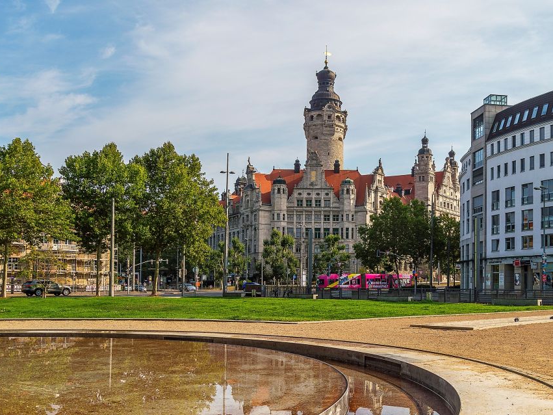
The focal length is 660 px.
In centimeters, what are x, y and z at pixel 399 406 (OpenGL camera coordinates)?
(208, -335, -1105)

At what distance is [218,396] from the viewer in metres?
10.9

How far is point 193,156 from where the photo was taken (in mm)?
63149

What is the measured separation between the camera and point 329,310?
32818 mm

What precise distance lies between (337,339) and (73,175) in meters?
43.3

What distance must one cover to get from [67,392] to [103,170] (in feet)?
154

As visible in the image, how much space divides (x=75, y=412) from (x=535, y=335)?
15.1m

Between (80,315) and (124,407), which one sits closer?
(124,407)

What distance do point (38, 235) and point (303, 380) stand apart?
42.2 m

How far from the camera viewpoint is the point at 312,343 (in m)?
17.4

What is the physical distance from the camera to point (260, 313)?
101 feet

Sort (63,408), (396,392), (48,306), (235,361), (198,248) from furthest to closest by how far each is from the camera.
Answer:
(198,248), (48,306), (235,361), (396,392), (63,408)

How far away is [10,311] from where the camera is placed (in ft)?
103

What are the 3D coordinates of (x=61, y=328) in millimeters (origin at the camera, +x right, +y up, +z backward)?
(-7585, -4252, -23205)

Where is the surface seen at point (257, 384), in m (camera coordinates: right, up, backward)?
(-0.35, -3.25, -12.08)

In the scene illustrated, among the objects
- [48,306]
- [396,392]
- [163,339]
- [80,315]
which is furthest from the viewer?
[48,306]

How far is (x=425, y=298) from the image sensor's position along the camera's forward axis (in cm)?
5481

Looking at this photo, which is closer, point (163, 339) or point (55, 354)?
point (55, 354)

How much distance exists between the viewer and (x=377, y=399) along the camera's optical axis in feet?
37.9

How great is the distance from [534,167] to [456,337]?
55.8 m

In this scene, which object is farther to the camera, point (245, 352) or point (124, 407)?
point (245, 352)

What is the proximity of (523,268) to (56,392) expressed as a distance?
2617 inches

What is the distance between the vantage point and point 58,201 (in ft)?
173
